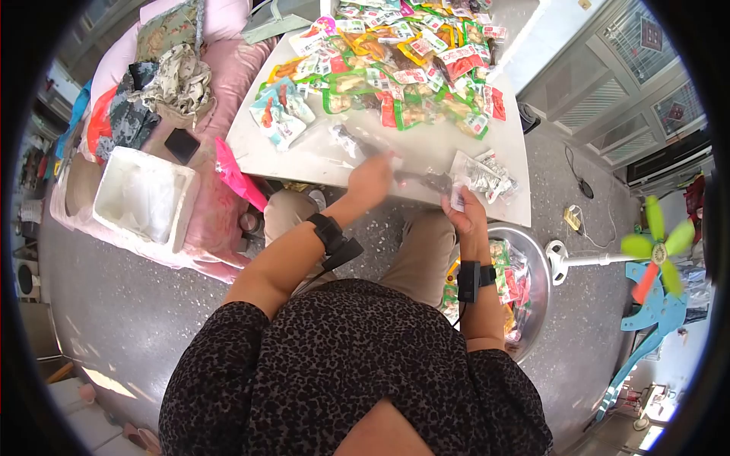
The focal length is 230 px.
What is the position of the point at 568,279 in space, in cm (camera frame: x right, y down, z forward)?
(124.5, 31.5, 100.2)

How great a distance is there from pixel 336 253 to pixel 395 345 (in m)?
0.187

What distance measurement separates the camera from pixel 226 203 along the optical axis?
0.589 m

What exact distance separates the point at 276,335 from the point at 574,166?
1.933 meters

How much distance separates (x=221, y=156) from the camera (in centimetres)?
44.7

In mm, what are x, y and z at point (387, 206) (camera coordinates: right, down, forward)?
(87, -89, 952)

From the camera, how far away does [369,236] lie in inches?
36.51

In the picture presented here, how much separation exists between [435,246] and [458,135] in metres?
0.282

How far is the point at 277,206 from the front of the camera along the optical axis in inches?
18.22

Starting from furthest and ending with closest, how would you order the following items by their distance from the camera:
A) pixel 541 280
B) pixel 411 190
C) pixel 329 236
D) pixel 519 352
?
pixel 541 280, pixel 519 352, pixel 411 190, pixel 329 236

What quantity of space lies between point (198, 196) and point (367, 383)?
572 mm

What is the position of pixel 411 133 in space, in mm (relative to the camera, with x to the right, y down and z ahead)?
(103, -219, 500)

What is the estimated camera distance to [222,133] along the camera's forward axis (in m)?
0.525

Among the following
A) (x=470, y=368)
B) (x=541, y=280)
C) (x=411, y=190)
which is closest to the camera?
(x=470, y=368)

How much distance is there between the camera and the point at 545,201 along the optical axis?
1061 mm

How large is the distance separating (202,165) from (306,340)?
0.541 m

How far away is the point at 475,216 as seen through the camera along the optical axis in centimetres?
39.3

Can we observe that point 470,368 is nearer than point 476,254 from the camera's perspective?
Yes

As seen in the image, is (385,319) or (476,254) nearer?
(385,319)

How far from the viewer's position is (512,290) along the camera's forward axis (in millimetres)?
854

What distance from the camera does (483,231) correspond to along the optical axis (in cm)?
38.6

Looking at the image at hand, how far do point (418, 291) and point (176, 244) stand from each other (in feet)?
1.891
